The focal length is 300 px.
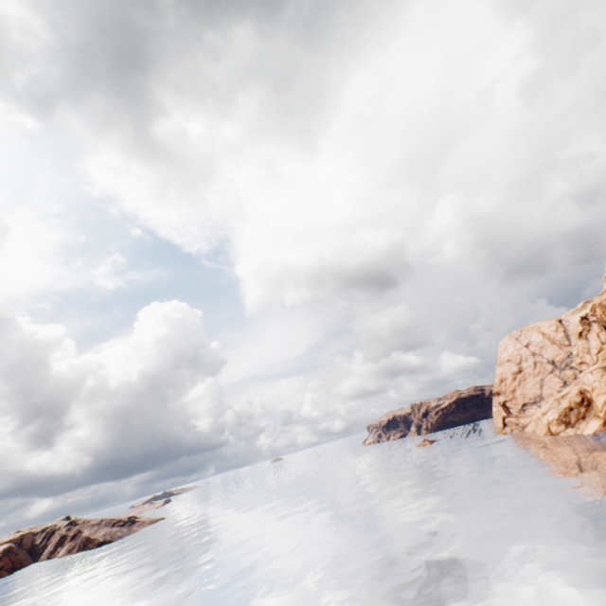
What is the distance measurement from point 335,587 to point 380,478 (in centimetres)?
5067

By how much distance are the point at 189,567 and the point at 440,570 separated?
40.9 meters

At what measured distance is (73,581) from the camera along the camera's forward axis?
197ft

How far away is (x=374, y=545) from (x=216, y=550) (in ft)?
107

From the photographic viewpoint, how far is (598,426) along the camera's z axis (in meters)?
59.1

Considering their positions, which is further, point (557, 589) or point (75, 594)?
point (75, 594)

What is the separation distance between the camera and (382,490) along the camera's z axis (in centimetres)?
6191

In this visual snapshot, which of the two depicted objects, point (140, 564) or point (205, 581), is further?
point (140, 564)

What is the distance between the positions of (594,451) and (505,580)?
129 ft

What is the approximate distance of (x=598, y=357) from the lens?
192ft

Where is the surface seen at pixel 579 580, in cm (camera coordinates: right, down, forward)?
(1878, 1885, 2055)

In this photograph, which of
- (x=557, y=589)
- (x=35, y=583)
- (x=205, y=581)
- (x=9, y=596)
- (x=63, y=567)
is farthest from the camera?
(x=63, y=567)

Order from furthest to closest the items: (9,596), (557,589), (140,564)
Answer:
(9,596) > (140,564) > (557,589)

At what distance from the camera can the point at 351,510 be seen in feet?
175

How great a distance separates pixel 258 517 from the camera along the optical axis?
2766 inches

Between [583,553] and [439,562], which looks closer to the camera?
[583,553]

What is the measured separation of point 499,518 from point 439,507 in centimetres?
1054

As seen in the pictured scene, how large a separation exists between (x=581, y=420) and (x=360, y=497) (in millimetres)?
48647

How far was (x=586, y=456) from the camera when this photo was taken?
45812 millimetres

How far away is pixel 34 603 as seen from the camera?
173 ft

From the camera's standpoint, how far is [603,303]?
66.5m

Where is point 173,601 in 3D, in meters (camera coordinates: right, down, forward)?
(-15.57, 35.99, 36.50)

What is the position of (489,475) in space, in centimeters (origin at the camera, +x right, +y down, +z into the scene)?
(3103, 2882, 5053)
